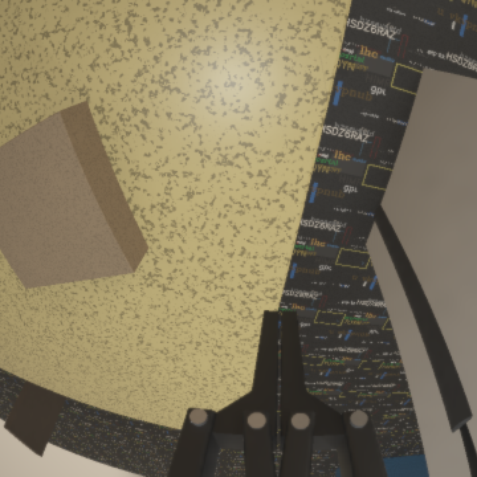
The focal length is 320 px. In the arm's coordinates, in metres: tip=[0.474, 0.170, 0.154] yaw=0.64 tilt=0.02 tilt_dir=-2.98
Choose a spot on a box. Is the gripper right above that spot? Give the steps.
Box: at (57, 203)
Where the gripper would land: (284, 196)
Offset right in the picture ≈ -0.144 m
Offset up in the picture ≈ 0.012 m (as if seen from straight overhead; perspective puts the point's pixel below the landing spot)
Picture right, in the arm's axes = (cos(yaw), sin(yaw)) = (cos(0.64), sin(0.64)) = (0.802, 0.597)
Picture up, in the arm's axes = (-sin(yaw), cos(yaw)) = (-0.597, 0.802)
Move = offset right × picture right + offset up × picture up = -0.144 × (0.802, 0.597) + 0.012 × (-0.597, 0.802) = (-0.123, -0.076) m
Goal = tip + move = (0.474, 0.170) + (-0.123, -0.076) = (0.351, 0.094) m
Length of the move = √((-0.123)² + (-0.076)²) = 0.145 m
Lined up (within 0.02 m)? 0.145 ≥ 0.02, so no
